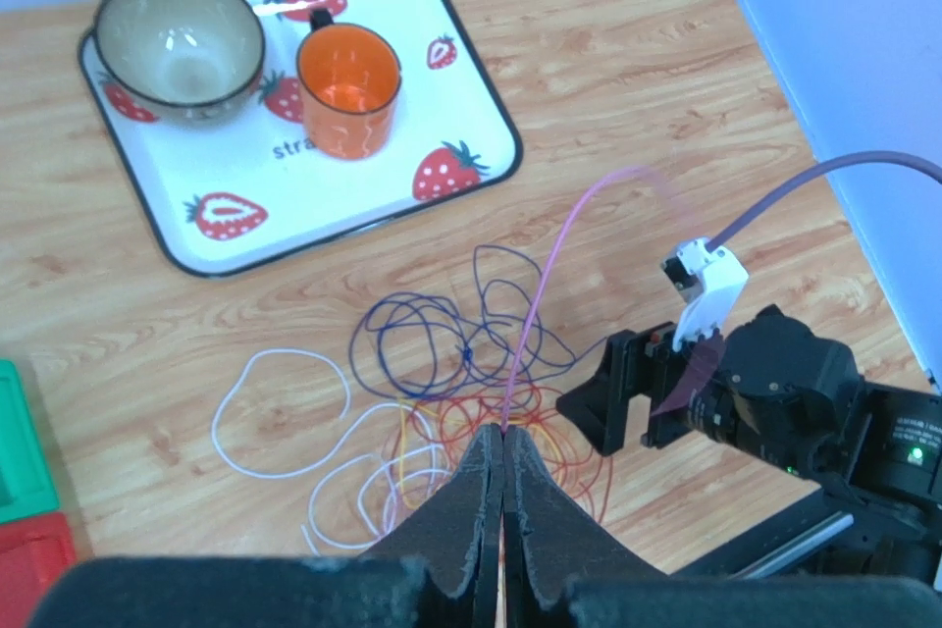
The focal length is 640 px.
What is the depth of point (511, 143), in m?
0.653
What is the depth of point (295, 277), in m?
0.576
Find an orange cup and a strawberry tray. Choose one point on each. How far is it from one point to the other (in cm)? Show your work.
Orange cup: at (347, 60), depth ~ 56.0 cm
Strawberry tray: at (247, 194), depth ~ 57.8 cm
Offset across the image ~ 14.9 cm
Depth offset = 57.8 - 56.0 = 1.8 cm
Straight-line distance = sqrt(offset across the image**2 + depth offset**2) = sqrt(14.9**2 + 1.8**2) = 15.0 cm
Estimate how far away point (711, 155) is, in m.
0.738
